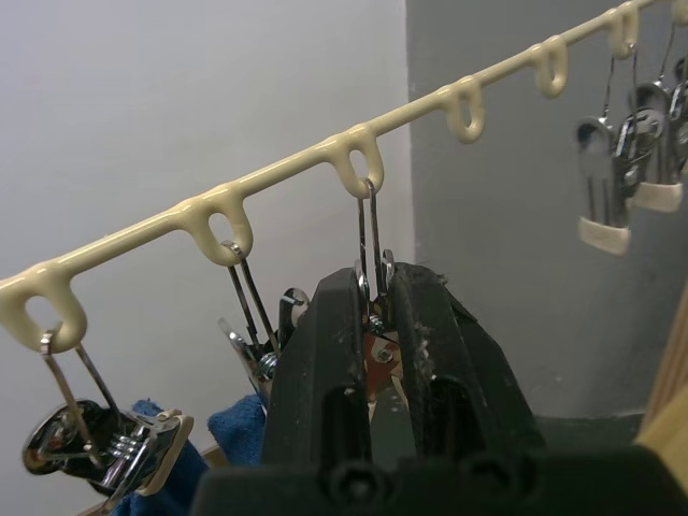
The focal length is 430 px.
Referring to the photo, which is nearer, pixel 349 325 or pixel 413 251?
pixel 349 325

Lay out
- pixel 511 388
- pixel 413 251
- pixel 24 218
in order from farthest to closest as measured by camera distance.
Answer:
pixel 413 251
pixel 24 218
pixel 511 388

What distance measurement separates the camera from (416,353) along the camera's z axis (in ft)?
0.231

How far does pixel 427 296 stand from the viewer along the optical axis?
0.277ft

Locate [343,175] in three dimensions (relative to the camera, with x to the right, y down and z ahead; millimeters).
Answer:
(-1, -25, 125)

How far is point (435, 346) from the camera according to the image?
71 mm

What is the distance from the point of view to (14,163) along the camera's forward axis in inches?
24.61

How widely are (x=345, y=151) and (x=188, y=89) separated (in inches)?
27.16

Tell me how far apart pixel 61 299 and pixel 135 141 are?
0.684 metres

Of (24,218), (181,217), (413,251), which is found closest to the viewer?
(181,217)

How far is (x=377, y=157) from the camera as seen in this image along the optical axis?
0.428 feet

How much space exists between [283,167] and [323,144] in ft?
0.044

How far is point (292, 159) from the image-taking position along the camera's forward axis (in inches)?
4.88

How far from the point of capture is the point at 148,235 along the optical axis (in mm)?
110

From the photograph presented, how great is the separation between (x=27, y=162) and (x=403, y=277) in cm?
74.8

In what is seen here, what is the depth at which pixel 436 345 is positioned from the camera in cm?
7.1

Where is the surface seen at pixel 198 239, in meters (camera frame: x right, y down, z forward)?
(-0.040, -0.005, 0.113)

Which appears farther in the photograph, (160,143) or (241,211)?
(160,143)

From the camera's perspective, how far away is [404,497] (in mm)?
47

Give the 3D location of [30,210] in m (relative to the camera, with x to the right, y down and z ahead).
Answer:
(-0.493, -0.077, 0.652)

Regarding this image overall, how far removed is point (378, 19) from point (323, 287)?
0.872 metres

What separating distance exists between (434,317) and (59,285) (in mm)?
91
